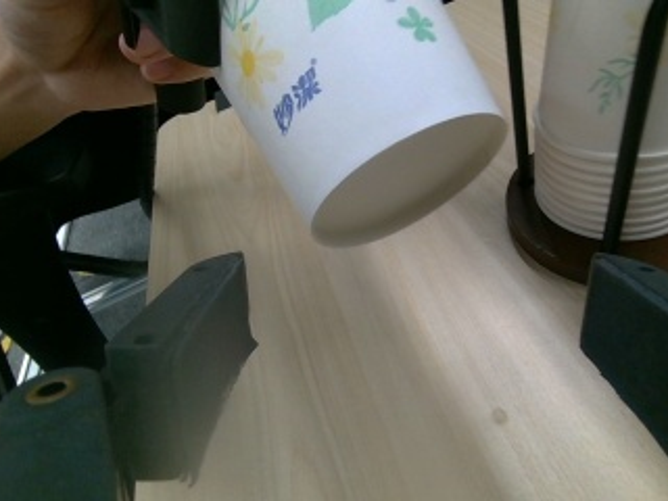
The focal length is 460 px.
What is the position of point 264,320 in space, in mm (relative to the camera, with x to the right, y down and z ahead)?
(-36, 37, 243)

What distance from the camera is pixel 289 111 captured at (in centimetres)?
10.2

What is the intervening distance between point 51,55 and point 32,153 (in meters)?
0.20

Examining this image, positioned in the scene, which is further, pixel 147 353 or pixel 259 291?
pixel 259 291

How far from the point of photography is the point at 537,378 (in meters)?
0.17

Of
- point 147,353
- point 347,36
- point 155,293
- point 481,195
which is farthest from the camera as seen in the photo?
point 155,293

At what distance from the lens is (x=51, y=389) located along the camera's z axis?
0.07 meters

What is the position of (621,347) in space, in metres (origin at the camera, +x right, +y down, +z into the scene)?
(0.054, 0.018, 0.081)

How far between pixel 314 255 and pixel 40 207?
23.2 cm

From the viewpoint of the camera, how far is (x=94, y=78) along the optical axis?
22.2 centimetres

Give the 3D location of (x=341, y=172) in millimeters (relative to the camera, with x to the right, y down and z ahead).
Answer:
(2, -17, 98)

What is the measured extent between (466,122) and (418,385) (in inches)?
4.91

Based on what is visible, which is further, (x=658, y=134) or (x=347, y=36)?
(x=658, y=134)

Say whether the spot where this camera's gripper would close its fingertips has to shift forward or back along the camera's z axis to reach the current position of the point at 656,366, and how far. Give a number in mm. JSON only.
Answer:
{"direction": "back", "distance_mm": 40}

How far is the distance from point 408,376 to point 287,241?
0.12 m

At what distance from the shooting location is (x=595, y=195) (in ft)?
0.58

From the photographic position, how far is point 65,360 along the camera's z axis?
17.77 inches

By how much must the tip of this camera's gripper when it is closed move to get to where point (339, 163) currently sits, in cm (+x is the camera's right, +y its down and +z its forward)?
(-1.8, -2.5, -1.4)

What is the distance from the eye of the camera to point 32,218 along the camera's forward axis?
36.5 cm

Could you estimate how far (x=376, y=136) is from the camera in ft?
0.30

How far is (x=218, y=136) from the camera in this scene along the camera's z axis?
411 millimetres

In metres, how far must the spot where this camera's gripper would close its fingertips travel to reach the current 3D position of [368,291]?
0.12

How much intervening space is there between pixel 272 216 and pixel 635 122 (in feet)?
0.71

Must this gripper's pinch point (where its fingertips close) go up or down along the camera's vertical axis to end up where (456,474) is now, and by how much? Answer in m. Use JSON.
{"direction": "down", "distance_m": 0.075}

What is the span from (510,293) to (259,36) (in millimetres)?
156

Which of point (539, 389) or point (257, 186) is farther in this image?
point (257, 186)

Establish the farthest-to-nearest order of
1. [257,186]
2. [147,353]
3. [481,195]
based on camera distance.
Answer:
[257,186] > [481,195] > [147,353]
